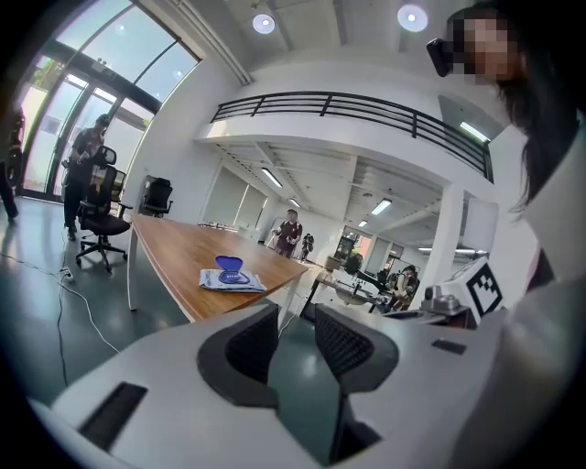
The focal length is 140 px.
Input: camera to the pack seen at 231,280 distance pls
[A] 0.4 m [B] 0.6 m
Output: A
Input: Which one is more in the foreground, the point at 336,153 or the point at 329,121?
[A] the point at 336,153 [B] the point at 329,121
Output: B
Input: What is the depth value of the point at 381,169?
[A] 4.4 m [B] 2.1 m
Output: B
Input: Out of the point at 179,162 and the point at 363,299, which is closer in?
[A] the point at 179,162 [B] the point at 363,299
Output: B
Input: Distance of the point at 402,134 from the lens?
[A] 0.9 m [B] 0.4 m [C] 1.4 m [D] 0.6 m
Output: C
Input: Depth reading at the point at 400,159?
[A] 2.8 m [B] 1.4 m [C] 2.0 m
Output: B
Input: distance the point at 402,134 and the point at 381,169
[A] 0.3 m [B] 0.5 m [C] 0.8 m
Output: C
